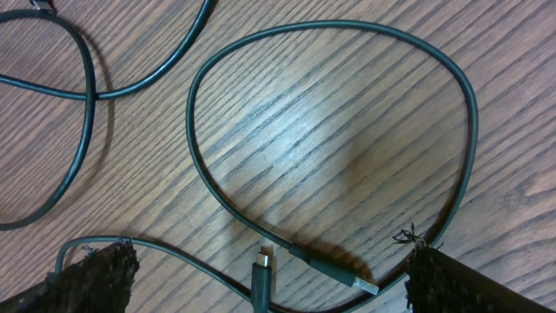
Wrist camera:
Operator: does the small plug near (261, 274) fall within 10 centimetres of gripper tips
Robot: yep
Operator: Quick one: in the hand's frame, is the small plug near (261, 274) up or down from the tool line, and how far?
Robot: 5.1 centimetres down
